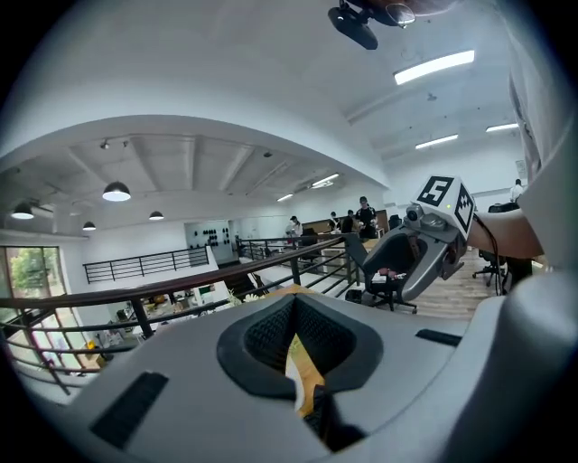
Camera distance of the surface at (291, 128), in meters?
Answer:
1.378 meters.
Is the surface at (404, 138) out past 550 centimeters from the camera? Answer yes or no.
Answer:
No.
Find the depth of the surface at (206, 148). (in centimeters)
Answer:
308.7 centimeters.
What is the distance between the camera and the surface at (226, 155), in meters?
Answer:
3.652 meters.
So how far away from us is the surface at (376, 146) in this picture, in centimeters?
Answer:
349.0 centimeters.
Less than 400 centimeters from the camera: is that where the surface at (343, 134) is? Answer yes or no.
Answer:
Yes.
